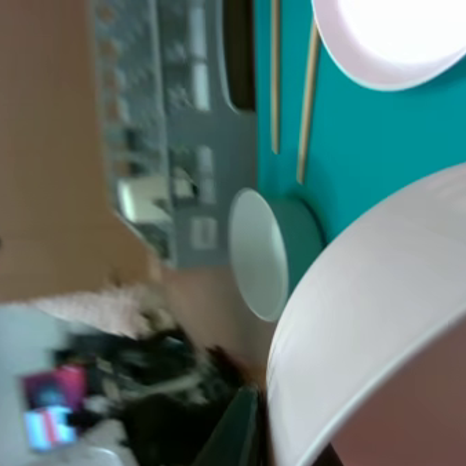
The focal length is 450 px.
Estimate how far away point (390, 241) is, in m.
0.08
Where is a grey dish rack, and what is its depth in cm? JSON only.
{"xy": [175, 75], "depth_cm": 43.7}
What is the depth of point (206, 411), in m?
0.56
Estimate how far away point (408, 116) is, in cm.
28.9
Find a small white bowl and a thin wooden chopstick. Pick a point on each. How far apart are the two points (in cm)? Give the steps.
Small white bowl: pixel (261, 254), depth ≈ 46.6 cm
Thin wooden chopstick: pixel (276, 39), depth ≈ 41.8 cm
Difference in the image plane ≈ 20.3 cm
Depth difference = 46.6 - 41.8 = 4.8 cm
Straight-line distance = √(difference in the image plane² + depth difference²) = √(20.3² + 4.8²) = 20.9 cm
